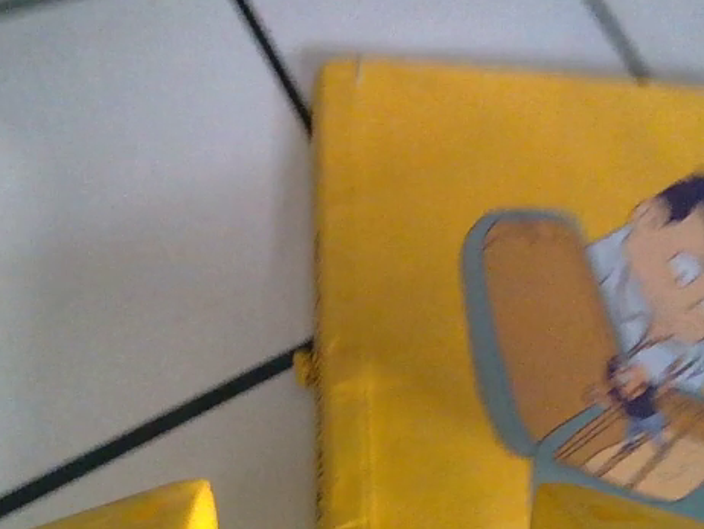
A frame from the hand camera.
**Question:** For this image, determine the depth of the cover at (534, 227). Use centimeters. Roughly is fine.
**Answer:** 15 centimeters

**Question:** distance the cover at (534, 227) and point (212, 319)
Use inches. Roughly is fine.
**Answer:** 3 inches

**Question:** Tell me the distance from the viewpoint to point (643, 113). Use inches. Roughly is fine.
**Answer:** 6 inches

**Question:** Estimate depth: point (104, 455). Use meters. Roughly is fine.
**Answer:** 0.11 meters

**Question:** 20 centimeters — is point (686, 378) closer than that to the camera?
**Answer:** Yes

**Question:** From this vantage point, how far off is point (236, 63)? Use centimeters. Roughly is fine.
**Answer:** 15 centimeters

